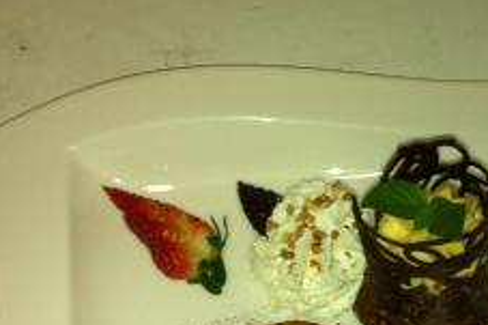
width of the sliced strawberry? I need it in centimetres. Just the number. -> 2
Give me the range from the camera to the sliced strawberry. I need it in centimetres. Just the number. -> 38
